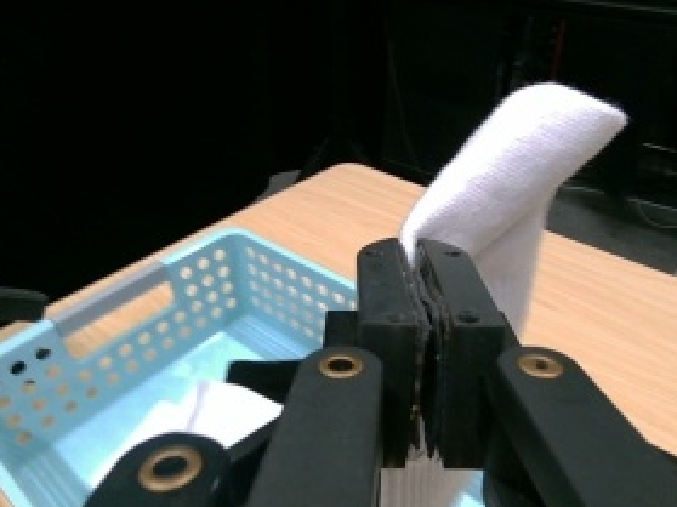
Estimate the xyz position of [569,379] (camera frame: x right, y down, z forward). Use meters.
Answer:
(0.030, 0.016, 0.067)

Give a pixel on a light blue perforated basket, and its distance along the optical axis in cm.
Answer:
[30, 384], 32.7 cm

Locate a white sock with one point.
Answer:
[503, 178]

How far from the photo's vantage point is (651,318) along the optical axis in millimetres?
427

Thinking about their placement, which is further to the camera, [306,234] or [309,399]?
[306,234]

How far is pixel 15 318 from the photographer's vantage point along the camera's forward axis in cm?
39.6

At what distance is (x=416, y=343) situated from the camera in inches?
3.14

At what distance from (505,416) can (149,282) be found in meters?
0.341

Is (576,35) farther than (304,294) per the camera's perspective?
Yes

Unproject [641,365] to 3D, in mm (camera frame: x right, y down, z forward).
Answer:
(229, 84, 386)

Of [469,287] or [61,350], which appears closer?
[469,287]

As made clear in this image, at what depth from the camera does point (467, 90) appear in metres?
1.627

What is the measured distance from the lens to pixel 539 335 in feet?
1.365

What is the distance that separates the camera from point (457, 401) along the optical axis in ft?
0.256

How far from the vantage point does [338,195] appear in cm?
62.7

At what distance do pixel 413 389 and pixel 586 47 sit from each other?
5.921ft

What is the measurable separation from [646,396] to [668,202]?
1751 millimetres

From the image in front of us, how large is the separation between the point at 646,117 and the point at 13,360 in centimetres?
167.3

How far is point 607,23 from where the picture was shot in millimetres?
940
